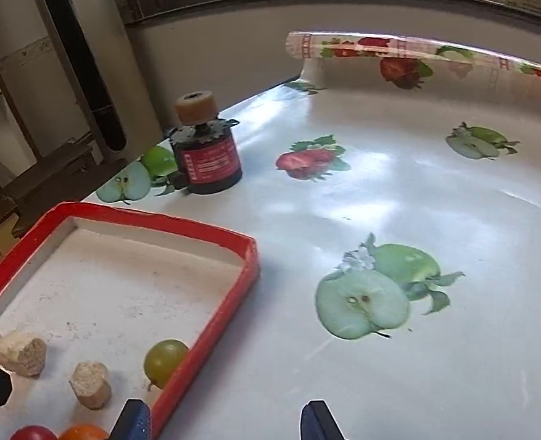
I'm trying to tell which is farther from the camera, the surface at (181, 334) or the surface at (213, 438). The surface at (181, 334)
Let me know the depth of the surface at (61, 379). Approximately 20.1cm
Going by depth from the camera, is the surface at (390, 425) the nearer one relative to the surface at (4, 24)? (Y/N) Y
